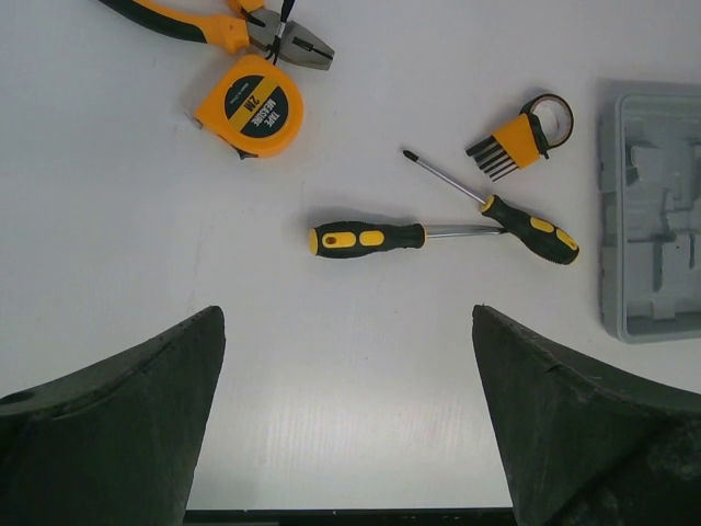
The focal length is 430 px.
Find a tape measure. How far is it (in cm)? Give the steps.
Location: (254, 109)
Opposite edges: (221, 81), (292, 139)
Apparent span = sqrt((292 - 221)^2 + (139 - 81)^2) = 92 px
True span ≈ 5.7 cm
Distance = focal length * true span / apparent span = 430 * 5.7 / 92 = 26.6 cm
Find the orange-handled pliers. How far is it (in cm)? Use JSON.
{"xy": [232, 33], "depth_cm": 27.1}
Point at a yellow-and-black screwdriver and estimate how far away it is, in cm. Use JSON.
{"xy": [546, 240], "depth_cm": 31.9}
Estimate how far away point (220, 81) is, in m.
0.270
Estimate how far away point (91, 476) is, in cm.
7.3
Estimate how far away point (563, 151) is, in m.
0.344
